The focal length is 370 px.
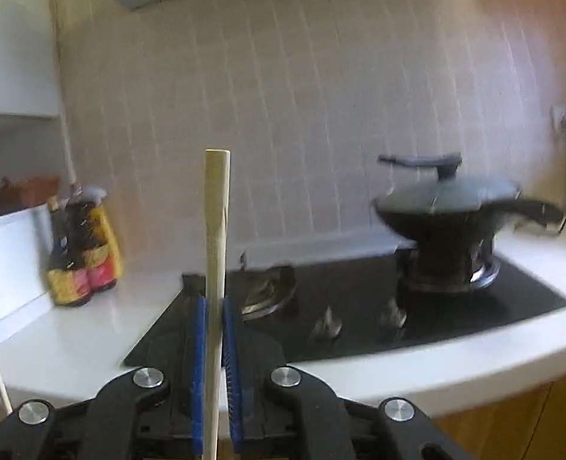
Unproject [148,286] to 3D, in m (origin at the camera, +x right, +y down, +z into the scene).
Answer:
(-0.329, 0.143, 0.857)

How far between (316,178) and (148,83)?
517 millimetres

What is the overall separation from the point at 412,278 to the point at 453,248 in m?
0.10

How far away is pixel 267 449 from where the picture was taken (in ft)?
0.20

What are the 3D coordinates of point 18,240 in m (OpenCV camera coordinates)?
(-0.601, 0.029, 0.679)

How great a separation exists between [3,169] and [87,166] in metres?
0.34

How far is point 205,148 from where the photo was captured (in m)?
0.92

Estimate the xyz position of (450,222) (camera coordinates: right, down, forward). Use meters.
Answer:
(0.270, -0.009, 0.541)

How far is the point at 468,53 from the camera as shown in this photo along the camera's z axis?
0.83 metres

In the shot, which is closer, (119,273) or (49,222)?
(49,222)

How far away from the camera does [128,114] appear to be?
0.90 metres

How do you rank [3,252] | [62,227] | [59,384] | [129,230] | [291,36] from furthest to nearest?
[129,230] > [291,36] > [62,227] > [3,252] > [59,384]

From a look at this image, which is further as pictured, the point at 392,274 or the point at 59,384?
the point at 392,274

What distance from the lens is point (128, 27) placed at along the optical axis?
845mm

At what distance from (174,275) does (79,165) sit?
0.43m

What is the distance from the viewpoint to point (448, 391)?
0.38 metres

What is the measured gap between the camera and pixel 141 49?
86.0 cm

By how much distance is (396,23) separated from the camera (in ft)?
2.71

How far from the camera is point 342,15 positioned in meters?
0.83

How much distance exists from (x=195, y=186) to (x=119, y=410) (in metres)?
0.92

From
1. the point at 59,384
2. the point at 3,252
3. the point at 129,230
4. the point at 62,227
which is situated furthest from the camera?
the point at 129,230

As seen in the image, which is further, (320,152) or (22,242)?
(320,152)

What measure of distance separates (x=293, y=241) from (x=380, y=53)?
0.55 m
